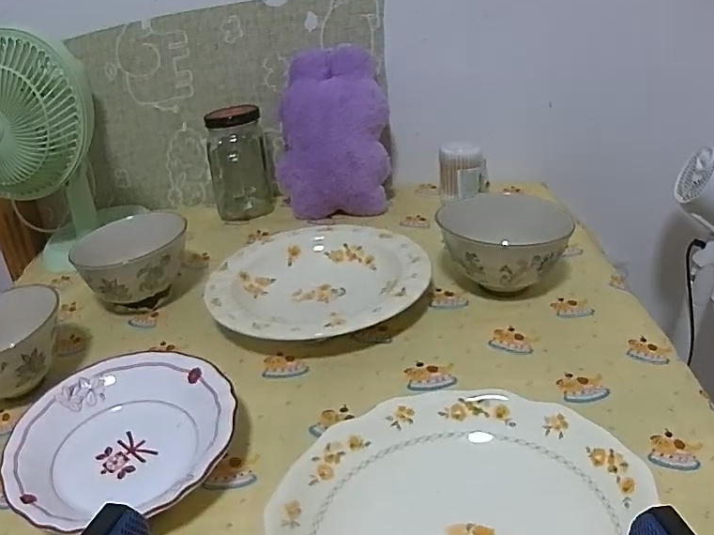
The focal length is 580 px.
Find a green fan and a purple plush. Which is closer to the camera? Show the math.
Green fan: at (13, 94), depth ≈ 47.1 cm
Purple plush: at (336, 166), depth ≈ 66.1 cm
Comparison: 47.1 < 66.1
Closer: green fan
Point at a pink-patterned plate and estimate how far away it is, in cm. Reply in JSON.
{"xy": [133, 429], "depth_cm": 39.3}
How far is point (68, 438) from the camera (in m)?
0.382
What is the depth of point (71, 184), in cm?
64.2
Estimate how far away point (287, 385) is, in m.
0.436
